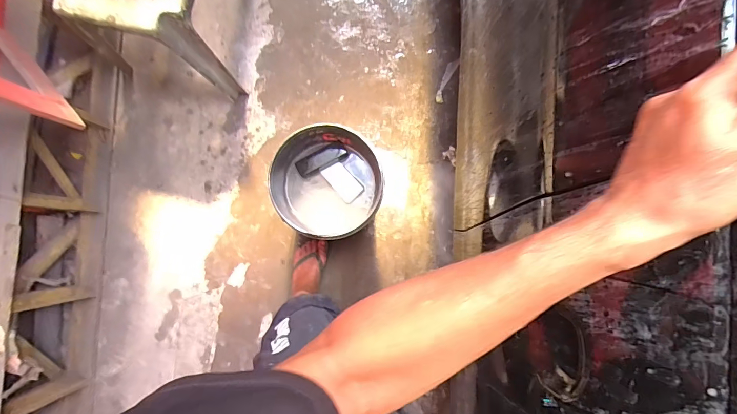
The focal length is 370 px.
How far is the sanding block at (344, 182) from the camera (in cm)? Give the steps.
Edges: (328, 166), (357, 198)
Actual size ≈ 12.5 cm
Size in pixels = √((357 − 328)² + (198 − 166)²) = 43 px
Distance = focal length × actual size ÷ size in pixels = 370 × 12.5 ÷ 43 = 107.6 cm
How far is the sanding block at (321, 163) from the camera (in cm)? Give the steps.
Edges: (298, 172), (344, 148)
Actual size ≈ 15.4 cm
Size in pixels = √((344 − 298)² + (172 − 148)²) = 52 px
Distance = focal length × actual size ÷ size in pixels = 370 × 15.4 ÷ 52 = 109.6 cm
